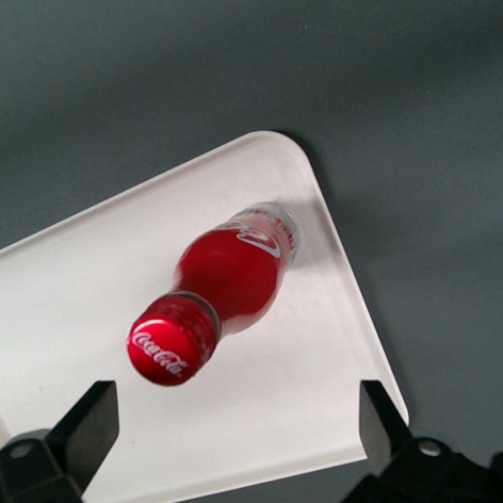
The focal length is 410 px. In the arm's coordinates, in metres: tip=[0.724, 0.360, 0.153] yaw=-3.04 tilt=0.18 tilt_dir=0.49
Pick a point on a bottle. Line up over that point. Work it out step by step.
Bottle: pixel (229, 271)
Where the gripper would land: (283, 276)
Error right in the image ≈ -0.009 m
Error up in the image ≈ 0.037 m
Image right, in the arm's axes = (cos(yaw), sin(yaw)) = (cos(-3.04), sin(-3.04)) = (-0.995, -0.101)
Image up, in the arm's axes = (-sin(yaw), cos(yaw)) = (0.101, -0.995)
Move = error right × image right + error up × image up = -0.009 × (-0.995, -0.101) + 0.037 × (0.101, -0.995) = (0.013, -0.036) m
Target = tip + move = (0.724, 0.360) + (0.013, -0.036) = (0.737, 0.324) m
Distance to move = √(0.013² + (-0.036)²) = 0.038 m
Lined up already (within 0.02 m)? 0.038 ≥ 0.02, so no
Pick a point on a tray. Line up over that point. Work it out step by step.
Tray: pixel (28, 324)
Where the gripper would land: (283, 276)
Error right in the image ≈ -0.225 m
Error up in the image ≈ -0.049 m
Image right, in the arm's axes = (cos(yaw), sin(yaw)) = (cos(-3.04), sin(-3.04)) = (-0.995, -0.101)
Image up, in the arm's axes = (-sin(yaw), cos(yaw)) = (0.101, -0.995)
Move = error right × image right + error up × image up = -0.225 × (-0.995, -0.101) + (-0.049) × (0.101, -0.995) = (0.219, 0.071) m
Target = tip + move = (0.724, 0.360) + (0.219, 0.071) = (0.943, 0.431) m
Distance to move = √(0.219² + 0.071²) = 0.230 m
Lined up already (within 0.02 m)? 0.230 ≥ 0.02, so no
